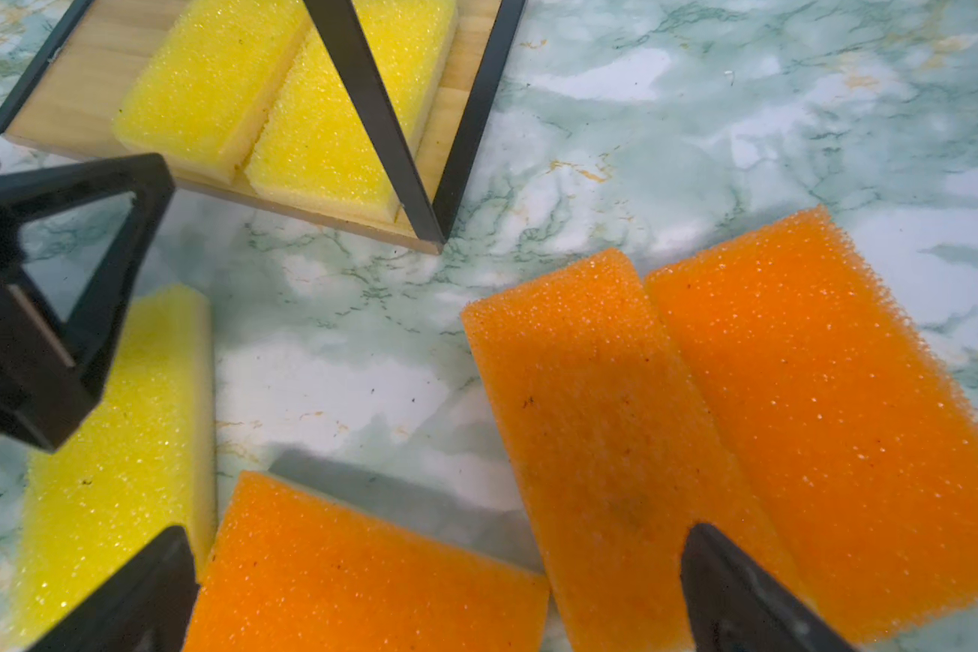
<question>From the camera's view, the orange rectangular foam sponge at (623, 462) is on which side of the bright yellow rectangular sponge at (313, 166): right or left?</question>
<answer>right</answer>
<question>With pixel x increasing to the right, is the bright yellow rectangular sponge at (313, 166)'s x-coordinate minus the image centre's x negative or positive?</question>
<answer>negative</answer>
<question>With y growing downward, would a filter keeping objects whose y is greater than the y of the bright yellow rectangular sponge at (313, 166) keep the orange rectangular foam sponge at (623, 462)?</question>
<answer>yes</answer>
